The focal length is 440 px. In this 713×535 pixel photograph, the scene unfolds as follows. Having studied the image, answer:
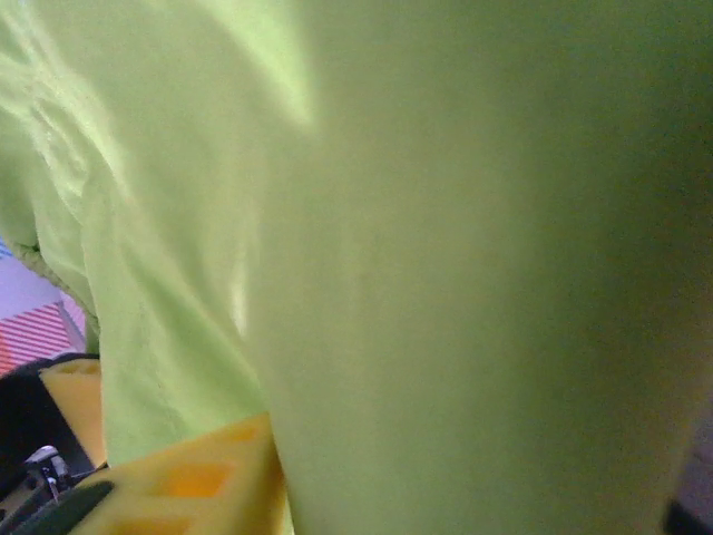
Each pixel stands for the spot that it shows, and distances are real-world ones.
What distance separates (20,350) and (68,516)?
29.42 inches

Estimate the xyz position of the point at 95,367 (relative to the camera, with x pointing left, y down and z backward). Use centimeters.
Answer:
(13.1, 5.0, -22.2)

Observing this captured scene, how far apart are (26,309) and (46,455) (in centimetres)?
51.2

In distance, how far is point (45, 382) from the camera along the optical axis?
0.22m

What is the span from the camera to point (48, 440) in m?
0.23

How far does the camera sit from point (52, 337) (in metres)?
0.67

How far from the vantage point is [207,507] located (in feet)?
0.19

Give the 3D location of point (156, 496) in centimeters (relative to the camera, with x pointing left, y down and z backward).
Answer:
(2.7, 3.2, -6.0)

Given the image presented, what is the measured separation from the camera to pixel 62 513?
2.22 inches

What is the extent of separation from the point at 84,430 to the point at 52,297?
0.53 m

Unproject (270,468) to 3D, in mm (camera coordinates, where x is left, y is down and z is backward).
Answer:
(13, 31, -68)

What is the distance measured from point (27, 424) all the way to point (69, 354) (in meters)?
0.04

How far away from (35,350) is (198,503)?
0.76m

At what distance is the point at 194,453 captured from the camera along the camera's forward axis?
0.07 m

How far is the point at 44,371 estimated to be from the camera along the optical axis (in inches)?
8.62

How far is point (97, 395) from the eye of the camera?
21.7cm

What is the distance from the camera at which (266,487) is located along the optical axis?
0.07 m
